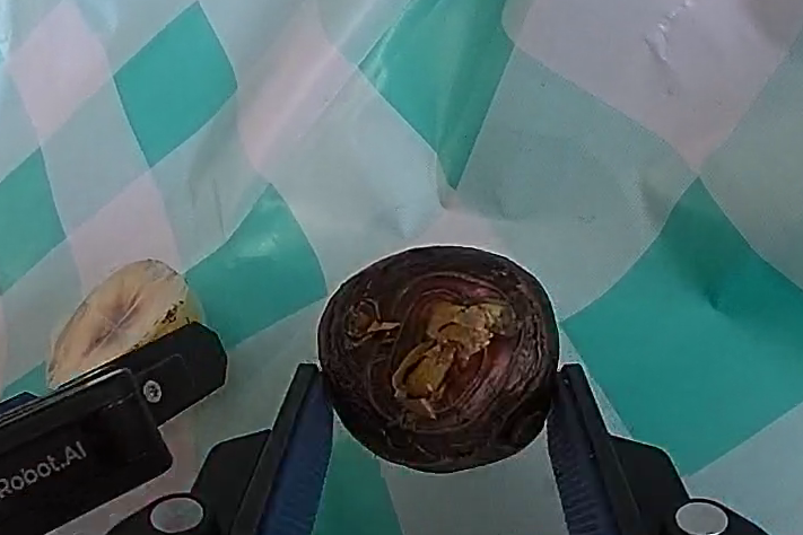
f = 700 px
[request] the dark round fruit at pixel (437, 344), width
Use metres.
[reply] About 0.039 m
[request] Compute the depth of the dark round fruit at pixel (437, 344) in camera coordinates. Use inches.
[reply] About 4.2 in
